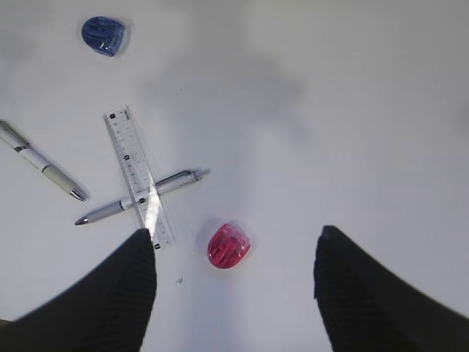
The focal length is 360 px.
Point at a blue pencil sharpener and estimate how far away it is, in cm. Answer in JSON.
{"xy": [103, 35], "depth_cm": 38.7}
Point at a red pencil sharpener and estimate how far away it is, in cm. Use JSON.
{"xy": [228, 246], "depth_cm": 36.5}
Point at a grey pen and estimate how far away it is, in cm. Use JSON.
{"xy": [172, 182], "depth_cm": 37.9}
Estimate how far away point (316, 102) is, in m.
0.38
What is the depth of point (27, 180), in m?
0.40
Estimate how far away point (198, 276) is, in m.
0.38
